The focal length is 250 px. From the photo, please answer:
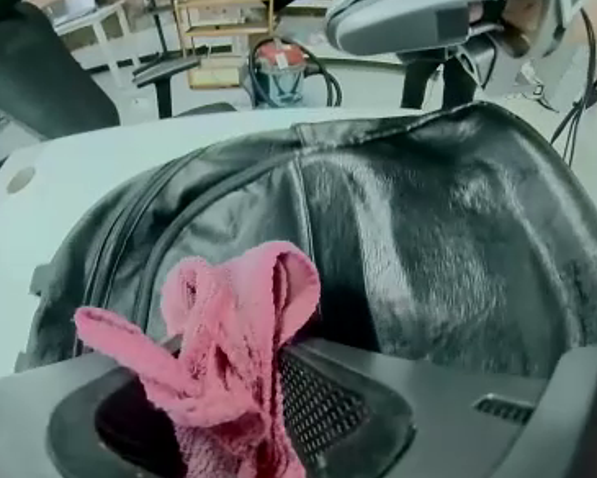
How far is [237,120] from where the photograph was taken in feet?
1.006

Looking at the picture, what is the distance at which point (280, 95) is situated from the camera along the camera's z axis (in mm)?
1429

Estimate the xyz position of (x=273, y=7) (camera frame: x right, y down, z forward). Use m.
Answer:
(-0.068, -1.715, 1.419)

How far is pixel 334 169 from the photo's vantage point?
14.5 cm

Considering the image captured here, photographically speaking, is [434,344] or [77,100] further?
[77,100]

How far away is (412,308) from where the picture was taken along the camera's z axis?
0.105 m

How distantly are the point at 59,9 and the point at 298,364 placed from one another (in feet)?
11.255

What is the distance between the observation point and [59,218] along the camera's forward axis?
7.87 inches

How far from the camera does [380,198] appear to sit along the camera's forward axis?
0.440 feet

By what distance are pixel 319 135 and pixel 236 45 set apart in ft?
7.198

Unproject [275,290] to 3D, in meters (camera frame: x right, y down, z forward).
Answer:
(-0.008, 0.019, 0.092)

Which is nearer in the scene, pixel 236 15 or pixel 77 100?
pixel 77 100

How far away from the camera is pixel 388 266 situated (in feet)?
0.376

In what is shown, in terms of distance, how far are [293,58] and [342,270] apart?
5.099 feet

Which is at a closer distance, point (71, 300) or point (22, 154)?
point (71, 300)

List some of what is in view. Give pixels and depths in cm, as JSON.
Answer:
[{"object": "cloth", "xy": [228, 354], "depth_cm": 7.7}, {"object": "backpack", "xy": [448, 239], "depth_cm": 12.2}]

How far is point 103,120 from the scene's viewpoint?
0.490 meters

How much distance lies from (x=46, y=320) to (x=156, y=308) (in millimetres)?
74
